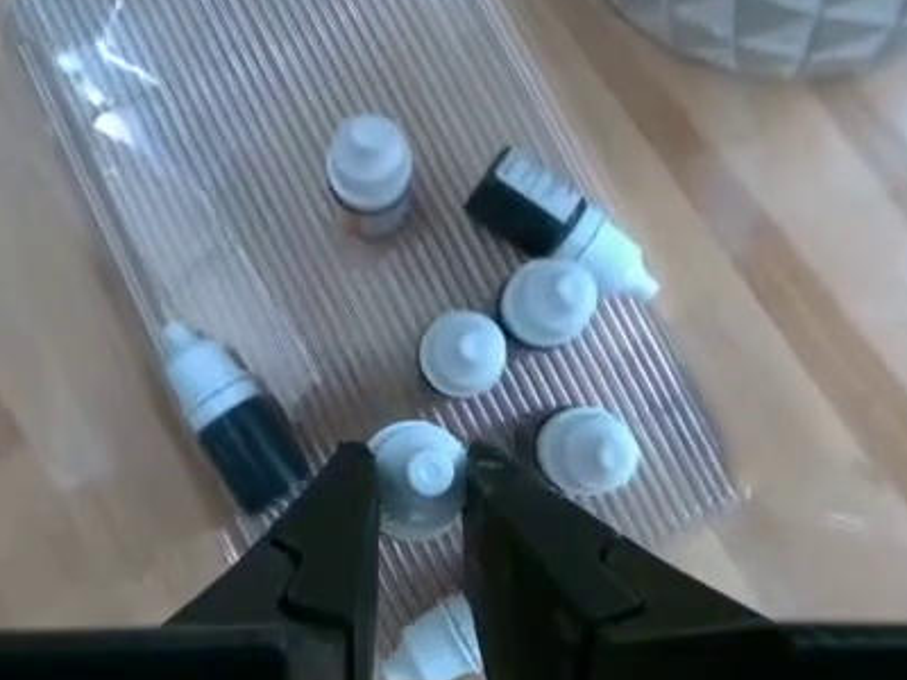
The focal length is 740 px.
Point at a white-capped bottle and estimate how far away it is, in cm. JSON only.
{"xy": [527, 205], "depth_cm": 16.6}
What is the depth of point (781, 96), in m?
0.19
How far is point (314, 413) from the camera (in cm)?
18.3
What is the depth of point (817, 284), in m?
0.18
